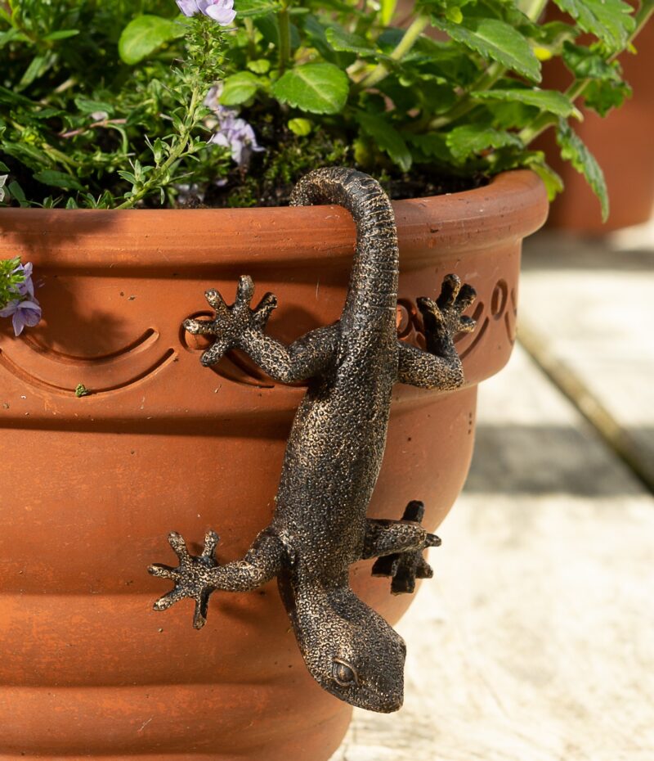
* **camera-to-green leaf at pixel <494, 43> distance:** 61.0 centimetres
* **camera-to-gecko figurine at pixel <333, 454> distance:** 54.8 centimetres
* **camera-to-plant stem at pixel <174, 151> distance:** 55.6 centimetres
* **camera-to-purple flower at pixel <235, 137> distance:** 63.6 centimetres
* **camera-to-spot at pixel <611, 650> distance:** 85.4 centimetres
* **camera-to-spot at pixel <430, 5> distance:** 61.6 centimetres
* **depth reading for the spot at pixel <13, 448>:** 54.9 centimetres
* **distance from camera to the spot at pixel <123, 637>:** 57.3 centimetres
